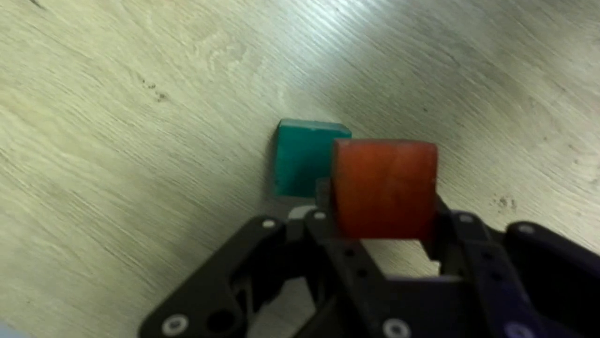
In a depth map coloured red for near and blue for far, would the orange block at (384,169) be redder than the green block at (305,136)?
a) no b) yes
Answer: b
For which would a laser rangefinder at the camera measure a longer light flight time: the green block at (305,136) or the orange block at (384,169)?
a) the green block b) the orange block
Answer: a
